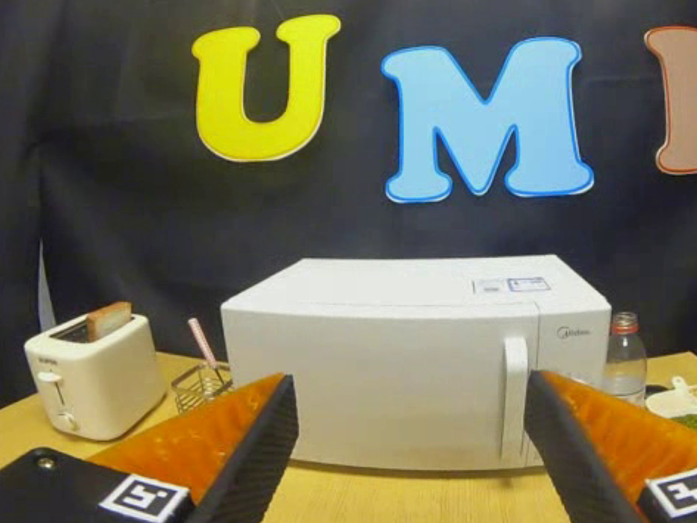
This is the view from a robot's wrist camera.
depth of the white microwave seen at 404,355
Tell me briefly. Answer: 45.8 centimetres.
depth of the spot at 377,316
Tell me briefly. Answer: 45.7 centimetres.
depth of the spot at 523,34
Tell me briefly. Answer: 68.8 centimetres.
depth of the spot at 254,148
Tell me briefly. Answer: 86.2 centimetres.
